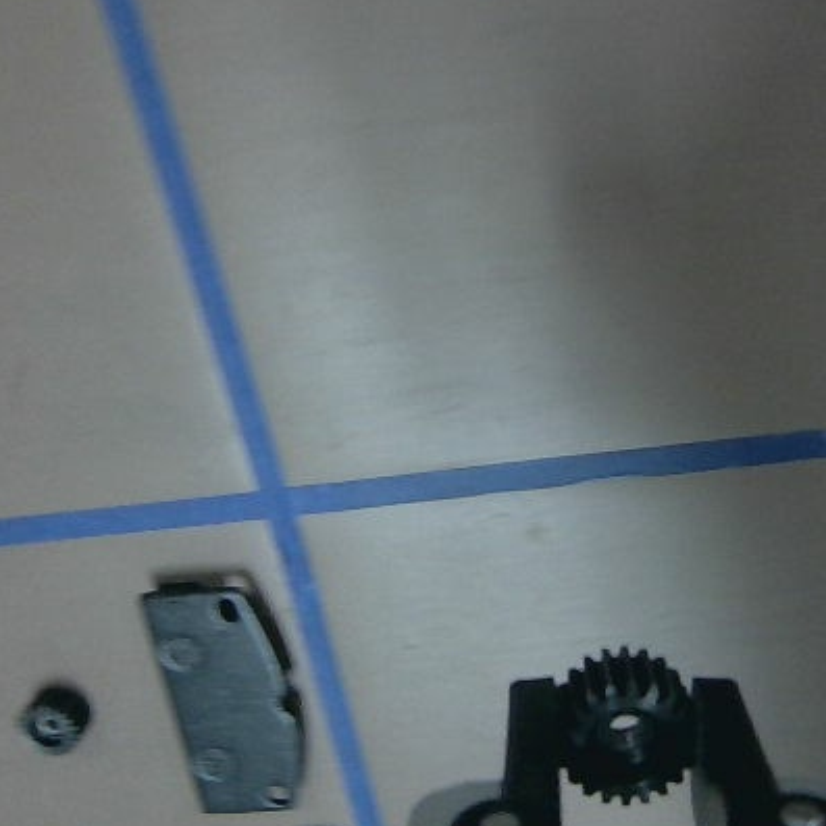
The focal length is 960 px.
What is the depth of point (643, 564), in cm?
31.6
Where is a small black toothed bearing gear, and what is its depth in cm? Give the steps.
Position in the image: (55, 720)
Edges: (34, 741), (79, 696)
Size in the image = √((79 − 34)² + (741 − 696)²) = 64 px
True size ≈ 2.2 cm
Depth = focal length × true size / size in the image = 960 × 2.2 / 64 = 33.0 cm
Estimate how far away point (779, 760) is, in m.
0.34
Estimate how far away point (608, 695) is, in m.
0.15
